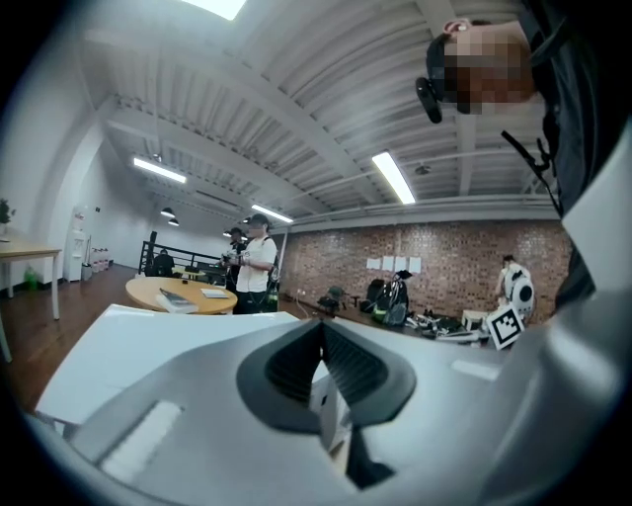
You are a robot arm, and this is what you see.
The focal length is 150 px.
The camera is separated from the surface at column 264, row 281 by 1.48 meters.
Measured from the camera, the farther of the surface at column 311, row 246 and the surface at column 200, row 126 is the surface at column 311, row 246.
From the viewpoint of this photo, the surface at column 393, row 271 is 2.72 meters away.
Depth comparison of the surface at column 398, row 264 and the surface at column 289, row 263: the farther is the surface at column 289, row 263.
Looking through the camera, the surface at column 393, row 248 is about 2.83 meters away.
